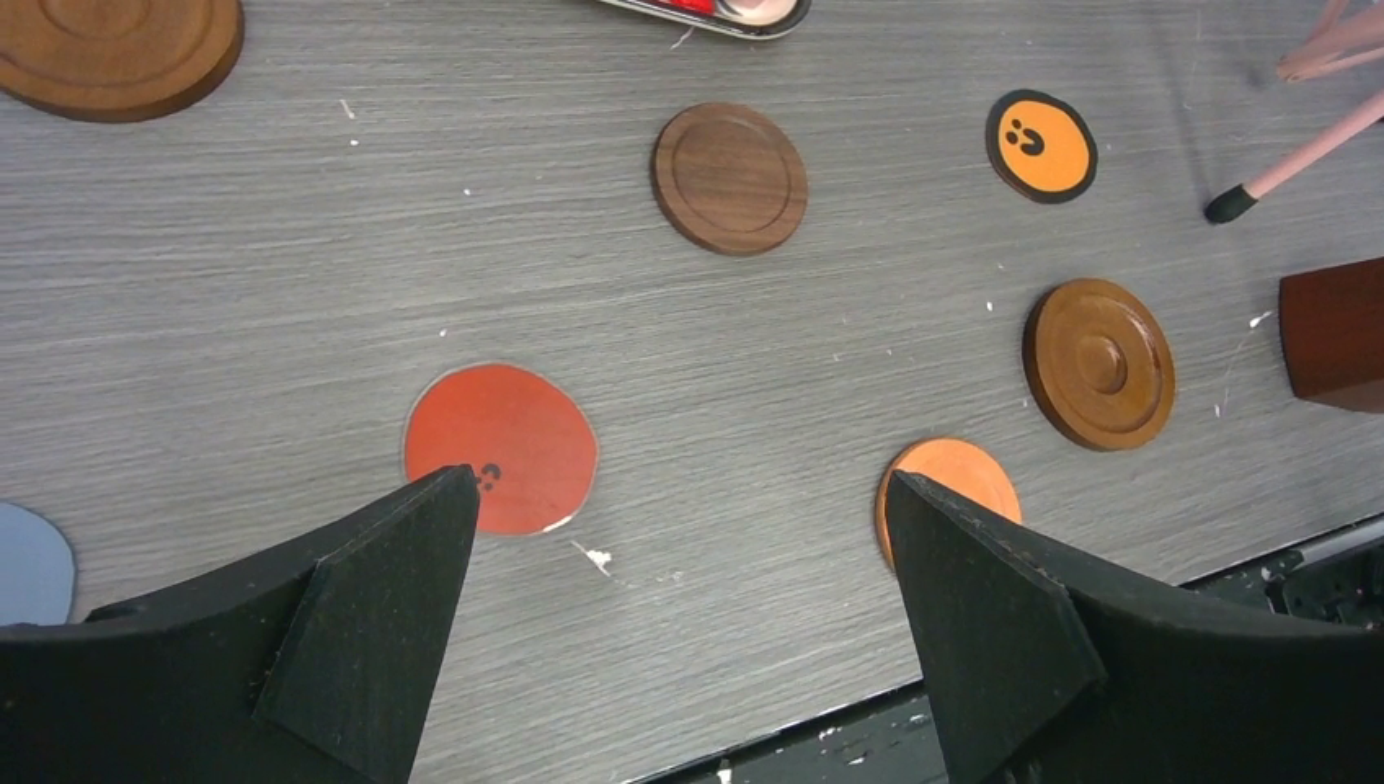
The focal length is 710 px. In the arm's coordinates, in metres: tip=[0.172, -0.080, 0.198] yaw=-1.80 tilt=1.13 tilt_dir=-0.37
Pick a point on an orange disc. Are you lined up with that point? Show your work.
Orange disc: pixel (496, 423)
Going straight down, the gripper lands at: (563, 526)
Gap right in the image ~ -0.032 m
Gap up in the image ~ 0.046 m
Image right, in the arm's axes = (cos(yaw), sin(yaw)) = (cos(-1.80), sin(-1.80)) = (-0.227, -0.974)
Image up, in the arm's axes = (-sin(yaw), cos(yaw)) = (0.974, -0.227)
Move = gap right * image right + gap up * image up = -0.032 * (-0.227, -0.974) + 0.046 * (0.974, -0.227) = (0.052, 0.021) m
New position = tip + move = (0.172, -0.080) + (0.052, 0.021) = (0.224, -0.059) m
Distance to move = sqrt(0.052**2 + 0.021**2) = 0.056 m
Lined up (within 0.02 m)? 0.056 >= 0.02, so no
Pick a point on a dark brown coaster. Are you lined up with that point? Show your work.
Dark brown coaster: pixel (1097, 355)
Going straight down, the gripper lands at: (563, 526)
Gap right in the image ~ 0.325 m
Gap up in the image ~ 0.109 m
Image right, in the arm's axes = (cos(yaw), sin(yaw)) = (cos(-1.80), sin(-1.80)) = (-0.227, -0.974)
Image up, in the arm's axes = (-sin(yaw), cos(yaw)) = (0.974, -0.227)
Move = gap right * image right + gap up * image up = 0.325 * (-0.227, -0.974) + 0.109 * (0.974, -0.227) = (0.032, -0.341) m
New position = tip + move = (0.172, -0.080) + (0.032, -0.341) = (0.204, -0.421) m
Distance to move = sqrt(0.032**2 + (-0.341)**2) = 0.342 m
Lined up (within 0.02 m)? 0.342 >= 0.02, so no
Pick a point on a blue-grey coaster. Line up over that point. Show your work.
Blue-grey coaster: pixel (36, 551)
Going straight down, the gripper lands at: (563, 526)
Gap right in the image ~ -0.198 m
Gap up in the image ~ -0.012 m
Image right, in the arm's axes = (cos(yaw), sin(yaw)) = (cos(-1.80), sin(-1.80)) = (-0.227, -0.974)
Image up, in the arm's axes = (-sin(yaw), cos(yaw)) = (0.974, -0.227)
Move = gap right * image right + gap up * image up = -0.198 * (-0.227, -0.974) + (-0.012) * (0.974, -0.227) = (0.033, 0.196) m
New position = tip + move = (0.172, -0.080) + (0.033, 0.196) = (0.205, 0.116) m
Distance to move = sqrt(0.033**2 + 0.196**2) = 0.199 m
Lined up to begin with (within 0.02 m)? 0.199 >= 0.02, so no
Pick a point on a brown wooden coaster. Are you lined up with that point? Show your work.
Brown wooden coaster: pixel (728, 164)
Going straight down, the gripper lands at: (563, 526)
Gap right in the image ~ 0.081 m
Gap up in the image ~ 0.195 m
Image right, in the arm's axes = (cos(yaw), sin(yaw)) = (cos(-1.80), sin(-1.80)) = (-0.227, -0.974)
Image up, in the arm's axes = (-sin(yaw), cos(yaw)) = (0.974, -0.227)
Move = gap right * image right + gap up * image up = 0.081 * (-0.227, -0.974) + 0.195 * (0.974, -0.227) = (0.172, -0.123) m
New position = tip + move = (0.172, -0.080) + (0.172, -0.123) = (0.344, -0.203) m
Distance to move = sqrt(0.172**2 + (-0.123)**2) = 0.211 m
Lined up (within 0.02 m)? 0.211 >= 0.02, so no
